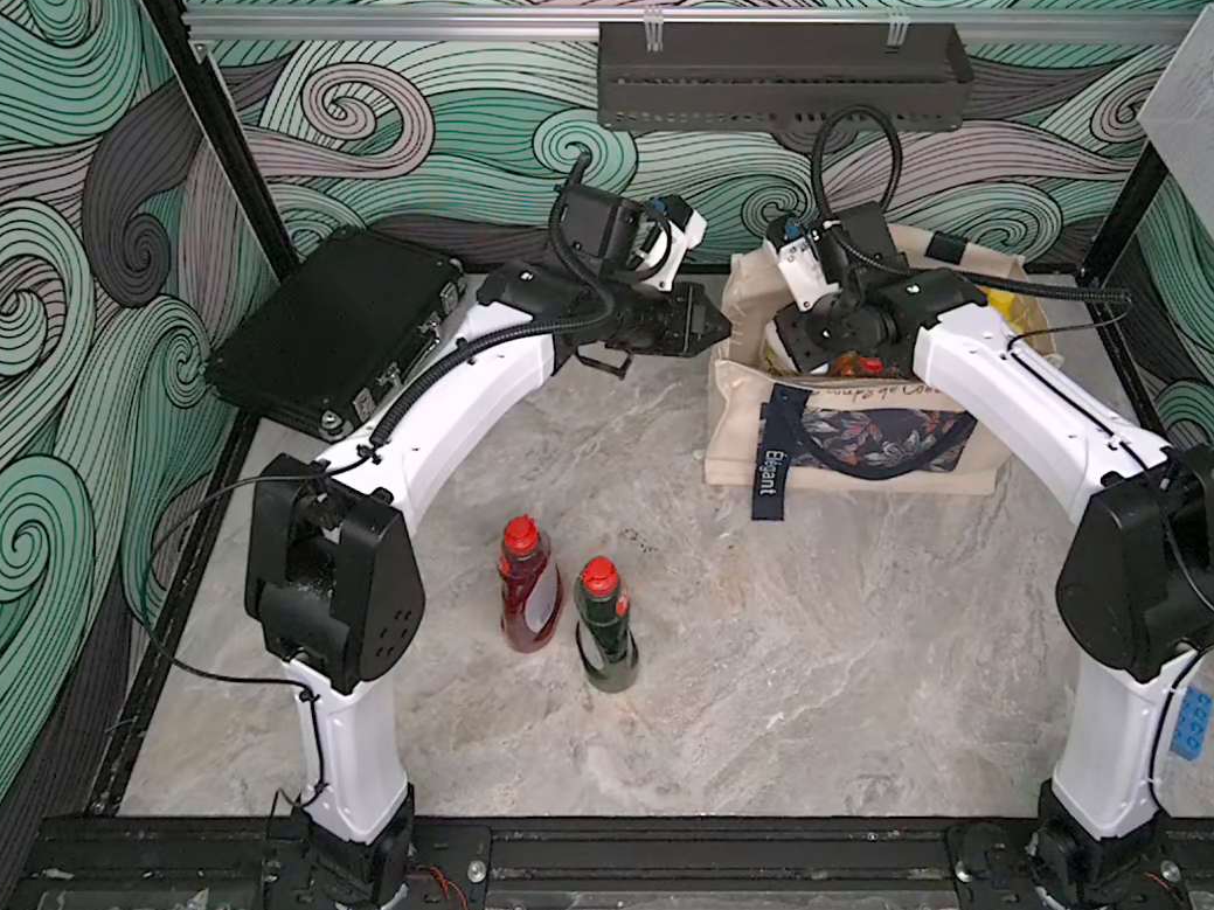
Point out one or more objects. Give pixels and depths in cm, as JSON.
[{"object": "red liquid bottle red cap", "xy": [532, 596], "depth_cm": 79.5}, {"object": "dark green bottle red cap", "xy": [608, 648], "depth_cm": 76.4}, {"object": "black base rail", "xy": [99, 870], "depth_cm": 76.3}, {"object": "black case", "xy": [317, 319], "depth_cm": 119.9}]
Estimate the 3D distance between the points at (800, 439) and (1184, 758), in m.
0.47
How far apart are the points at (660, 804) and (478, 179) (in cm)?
79.7
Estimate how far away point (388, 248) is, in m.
1.20
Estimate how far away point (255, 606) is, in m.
0.52
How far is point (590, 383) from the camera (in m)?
1.11
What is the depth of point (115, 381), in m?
0.90
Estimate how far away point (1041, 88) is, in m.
1.06
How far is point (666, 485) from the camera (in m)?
1.01
